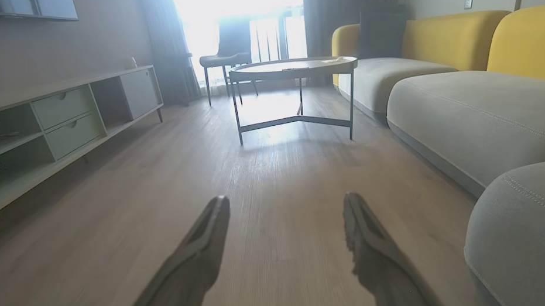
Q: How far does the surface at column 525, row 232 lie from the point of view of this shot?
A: I'd say 45.1 cm.
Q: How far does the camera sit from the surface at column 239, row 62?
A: Approximately 344.1 cm.
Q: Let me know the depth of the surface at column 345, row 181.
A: Close to 129.2 cm.
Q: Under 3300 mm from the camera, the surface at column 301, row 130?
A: yep
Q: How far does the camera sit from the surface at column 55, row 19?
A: 218.1 cm or so.
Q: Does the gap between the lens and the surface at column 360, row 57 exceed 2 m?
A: yep
